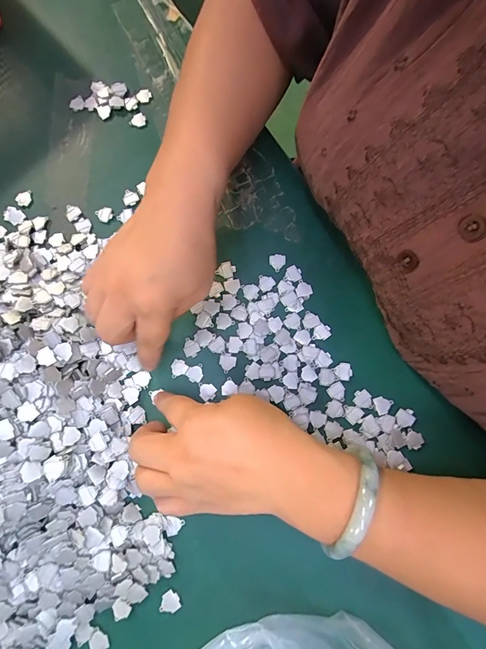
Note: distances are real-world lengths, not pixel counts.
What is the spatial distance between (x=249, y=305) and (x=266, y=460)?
13.8cm

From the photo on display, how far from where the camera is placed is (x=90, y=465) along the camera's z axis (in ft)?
0.887

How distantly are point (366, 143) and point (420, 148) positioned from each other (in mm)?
32

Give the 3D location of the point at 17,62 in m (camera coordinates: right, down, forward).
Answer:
(-0.232, -0.269, 0.361)

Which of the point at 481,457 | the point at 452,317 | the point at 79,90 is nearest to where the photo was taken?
the point at 452,317

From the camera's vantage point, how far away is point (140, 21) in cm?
36.8

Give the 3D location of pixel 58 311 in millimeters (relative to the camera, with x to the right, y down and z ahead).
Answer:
(-152, -11, 290)

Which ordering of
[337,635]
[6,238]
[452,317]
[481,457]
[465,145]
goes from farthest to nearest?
[6,238], [481,457], [337,635], [452,317], [465,145]

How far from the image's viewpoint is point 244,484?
8.29 inches

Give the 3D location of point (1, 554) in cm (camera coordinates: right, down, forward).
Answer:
(-16.9, 16.1, 24.6)

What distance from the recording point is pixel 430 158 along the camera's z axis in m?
0.186

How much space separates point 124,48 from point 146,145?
0.118m

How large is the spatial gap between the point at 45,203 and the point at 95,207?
0.161ft

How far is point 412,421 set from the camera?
279mm

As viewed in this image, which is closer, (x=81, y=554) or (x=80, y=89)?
(x=81, y=554)

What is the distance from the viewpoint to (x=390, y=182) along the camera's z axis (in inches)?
8.10

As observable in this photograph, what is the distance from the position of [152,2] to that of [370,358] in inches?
17.03

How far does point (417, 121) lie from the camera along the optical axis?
0.601 ft

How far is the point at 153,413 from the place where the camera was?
29.0 cm

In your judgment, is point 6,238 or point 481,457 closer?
point 481,457

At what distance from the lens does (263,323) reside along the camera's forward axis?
30.1cm

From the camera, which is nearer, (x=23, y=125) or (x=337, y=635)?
(x=337, y=635)

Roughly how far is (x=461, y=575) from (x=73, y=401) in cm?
27.7
